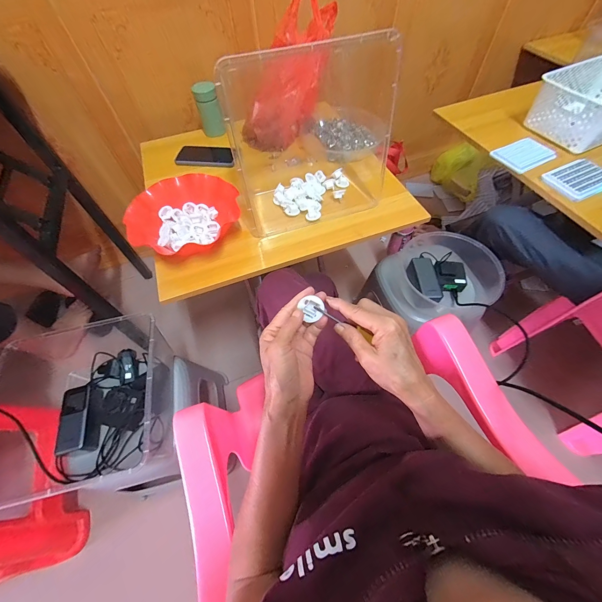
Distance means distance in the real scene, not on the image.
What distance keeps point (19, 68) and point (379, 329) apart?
1.075 metres

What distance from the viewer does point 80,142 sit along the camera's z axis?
0.867 m

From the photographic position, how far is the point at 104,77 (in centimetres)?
76.6

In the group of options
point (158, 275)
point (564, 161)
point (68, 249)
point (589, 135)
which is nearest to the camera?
point (158, 275)

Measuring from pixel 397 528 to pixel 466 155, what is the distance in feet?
4.987

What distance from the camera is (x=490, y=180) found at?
128.2cm

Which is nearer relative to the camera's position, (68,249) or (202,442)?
(202,442)

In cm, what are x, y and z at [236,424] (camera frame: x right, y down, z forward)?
(-13.4, 25.4, 57.5)

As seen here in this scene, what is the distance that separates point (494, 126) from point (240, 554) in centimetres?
123.2

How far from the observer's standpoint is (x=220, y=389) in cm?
88.6

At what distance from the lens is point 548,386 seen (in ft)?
3.474

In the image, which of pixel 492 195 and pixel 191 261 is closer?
pixel 191 261

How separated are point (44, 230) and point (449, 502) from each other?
90.0 cm

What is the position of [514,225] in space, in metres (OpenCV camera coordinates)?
(0.545, -0.194, 0.711)

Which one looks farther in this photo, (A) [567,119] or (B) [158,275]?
(A) [567,119]

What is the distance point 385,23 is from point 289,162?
24.32 inches

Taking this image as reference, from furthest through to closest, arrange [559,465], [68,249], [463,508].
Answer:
[68,249], [559,465], [463,508]

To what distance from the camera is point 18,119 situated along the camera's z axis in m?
0.690

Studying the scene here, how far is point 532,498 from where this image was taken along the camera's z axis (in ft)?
0.721

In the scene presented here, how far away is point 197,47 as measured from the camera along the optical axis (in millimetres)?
786

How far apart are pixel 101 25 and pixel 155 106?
0.645 feet

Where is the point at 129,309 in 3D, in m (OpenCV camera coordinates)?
(-0.741, 0.037, 1.206)

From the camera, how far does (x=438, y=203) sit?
1.427 meters
